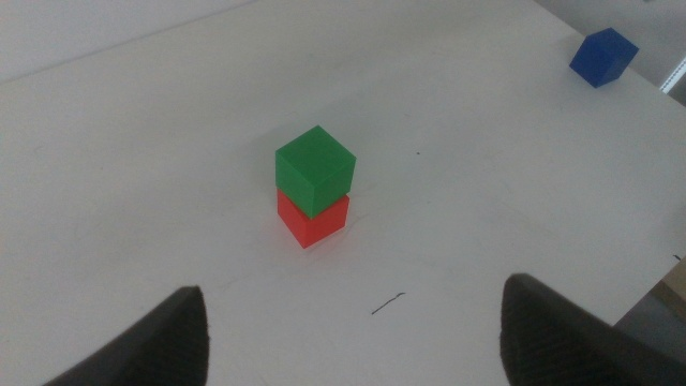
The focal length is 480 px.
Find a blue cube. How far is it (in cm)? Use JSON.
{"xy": [602, 56], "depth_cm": 62.8}
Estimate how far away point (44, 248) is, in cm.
47.1
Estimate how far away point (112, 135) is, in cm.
56.0
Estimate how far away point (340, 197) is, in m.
0.452
